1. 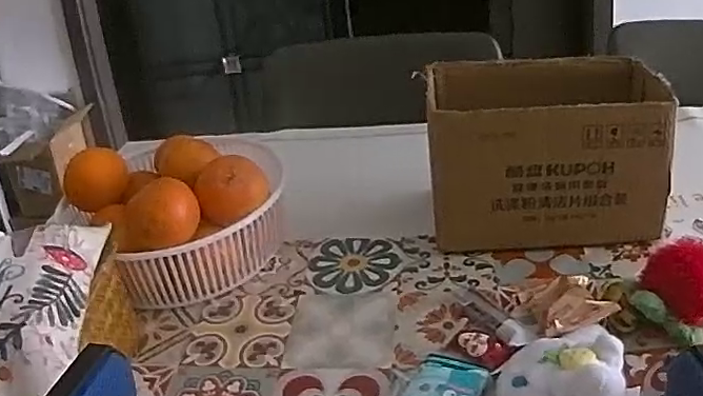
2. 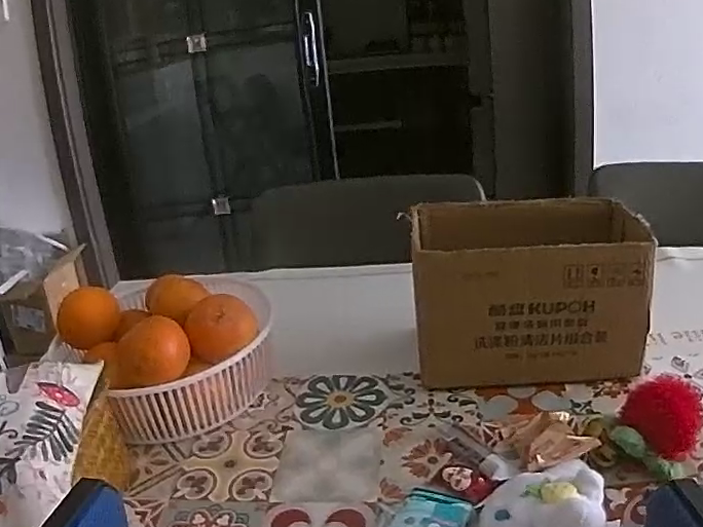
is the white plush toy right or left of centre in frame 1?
Right
